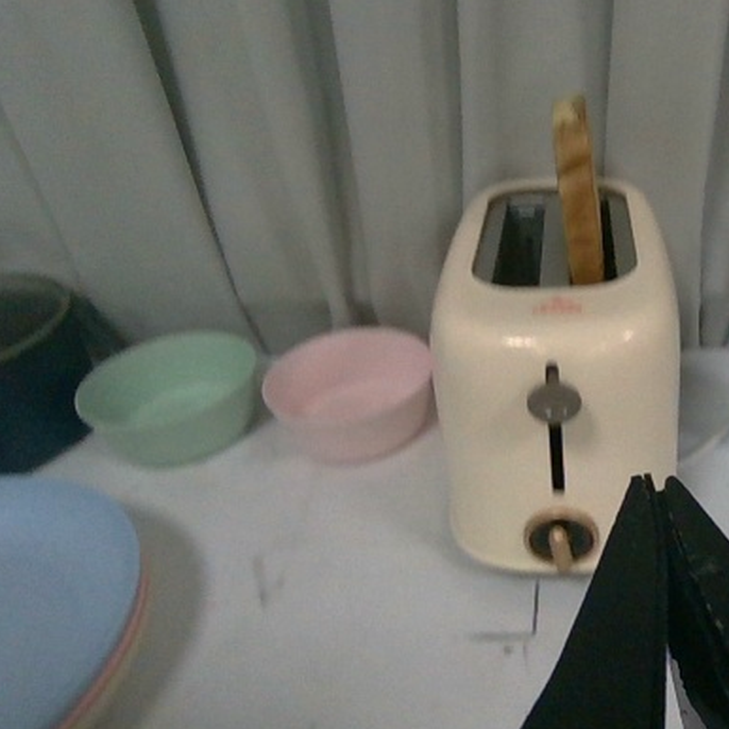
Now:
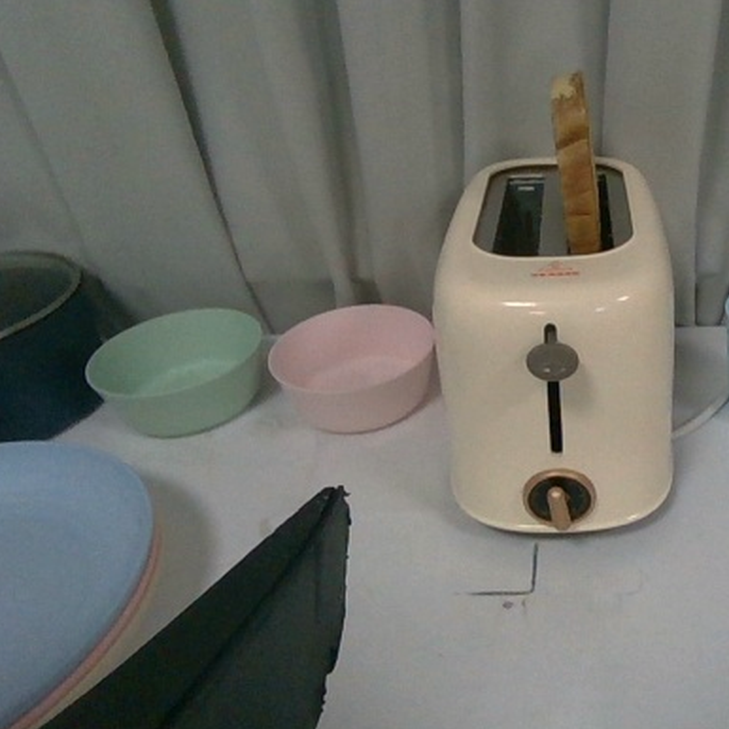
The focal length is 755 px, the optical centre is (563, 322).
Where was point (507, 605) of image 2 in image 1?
[507, 649]
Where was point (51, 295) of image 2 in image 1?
[40, 320]
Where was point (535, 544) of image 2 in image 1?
[536, 584]
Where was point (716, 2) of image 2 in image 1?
[723, 21]
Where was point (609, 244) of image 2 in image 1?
[612, 273]
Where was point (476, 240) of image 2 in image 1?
[475, 270]
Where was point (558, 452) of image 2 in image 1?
[559, 491]
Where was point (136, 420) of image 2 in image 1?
[126, 449]
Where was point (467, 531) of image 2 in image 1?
[466, 569]
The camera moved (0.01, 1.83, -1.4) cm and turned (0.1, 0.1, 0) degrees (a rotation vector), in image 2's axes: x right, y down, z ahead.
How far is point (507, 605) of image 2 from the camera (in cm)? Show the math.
Same point in image 1: (507, 649)
Lens distortion: small
Without the rotation = (507, 649) rotated by (-0.1, -0.1, 0) degrees = (506, 651)
Parallax in y = 651 - 605 = 46 px
Pixels from centre = 651 - 322 = 329 px
Depth = (focal length * move down - pixels from centre * move ahead) / parallax = (755 * 1.83 - 329 * (-1.4)) / 46 = (1381.65 - (-460.6)) / 46 = 1842.25 / 46 = 40.0 cm
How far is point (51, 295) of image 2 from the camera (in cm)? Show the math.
Same point in image 1: (40, 320)
Lens distortion: too large to triangulate
Depth by eye: about 52.2 cm
